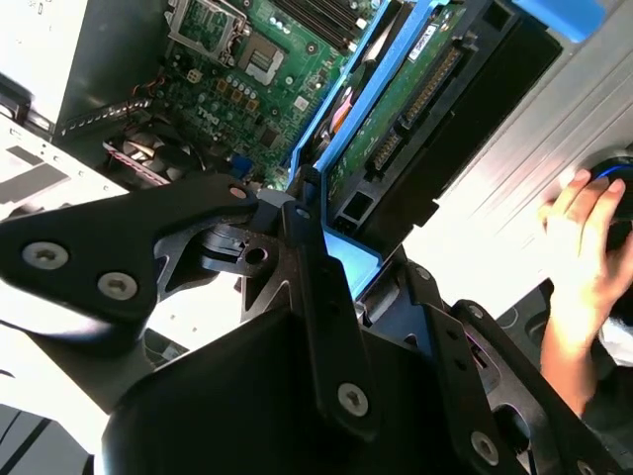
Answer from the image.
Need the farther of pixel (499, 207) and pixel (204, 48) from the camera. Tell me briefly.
Farther: pixel (499, 207)
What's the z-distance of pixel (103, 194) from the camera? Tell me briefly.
Somewhere near 31.9cm.
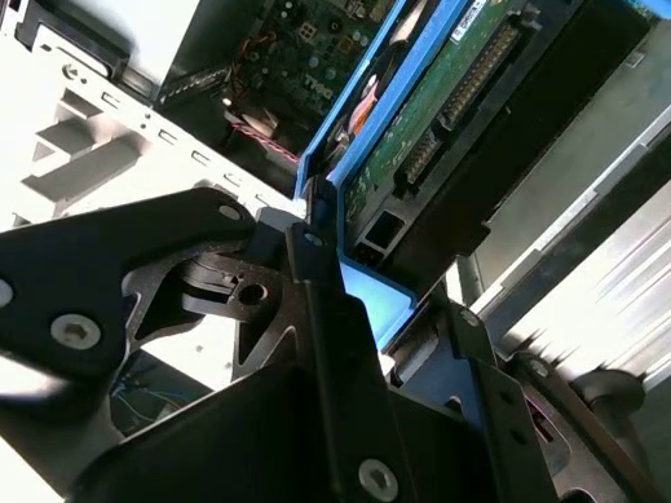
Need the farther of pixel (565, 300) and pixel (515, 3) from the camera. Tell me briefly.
Farther: pixel (565, 300)
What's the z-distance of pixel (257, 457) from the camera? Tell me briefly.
Somewhere near 6.8cm.
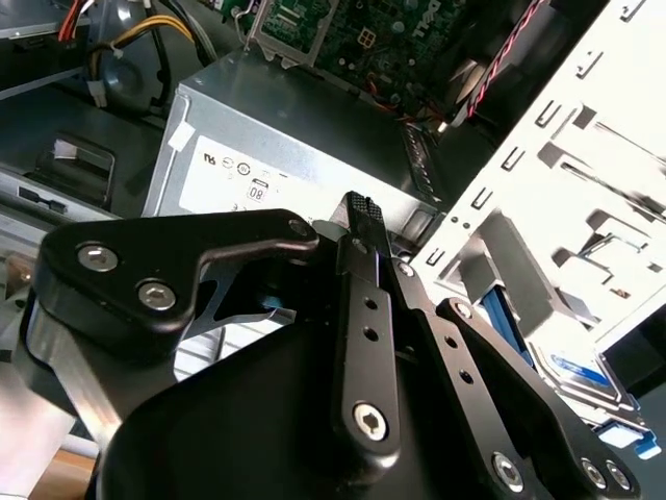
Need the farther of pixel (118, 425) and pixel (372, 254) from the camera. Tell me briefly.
Farther: pixel (372, 254)
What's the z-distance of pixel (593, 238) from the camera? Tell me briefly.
Somewhere near 38.9cm.
